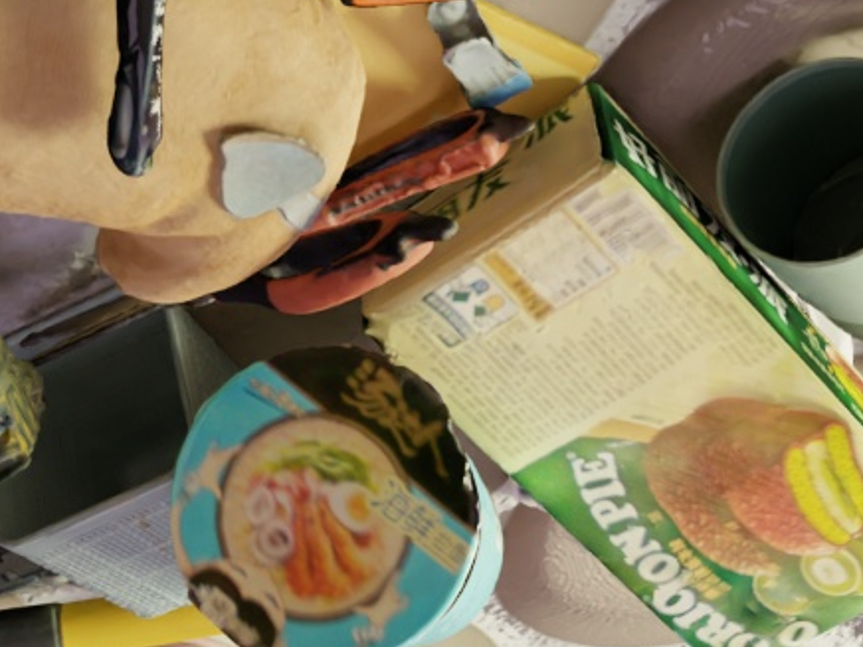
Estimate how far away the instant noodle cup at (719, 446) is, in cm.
80.7
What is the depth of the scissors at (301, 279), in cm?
63.3
